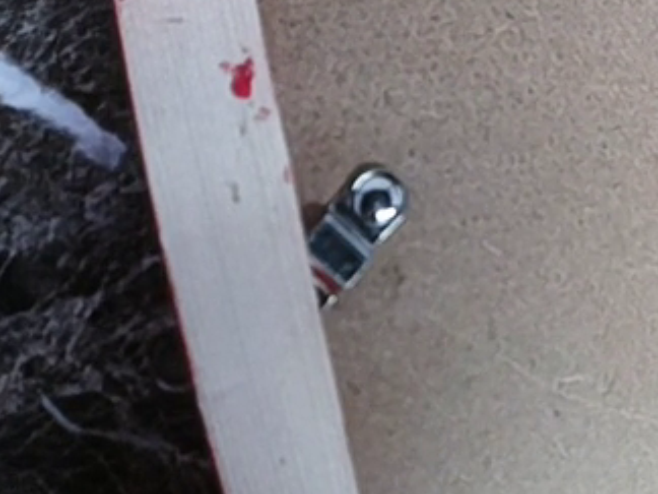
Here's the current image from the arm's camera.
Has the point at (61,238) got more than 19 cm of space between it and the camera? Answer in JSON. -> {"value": false}
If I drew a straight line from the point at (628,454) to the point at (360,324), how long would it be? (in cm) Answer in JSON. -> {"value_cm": 5.0}
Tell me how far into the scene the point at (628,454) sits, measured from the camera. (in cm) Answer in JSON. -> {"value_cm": 10.2}
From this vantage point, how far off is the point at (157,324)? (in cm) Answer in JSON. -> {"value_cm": 9.1}
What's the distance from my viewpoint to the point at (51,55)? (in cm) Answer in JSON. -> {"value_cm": 8.6}
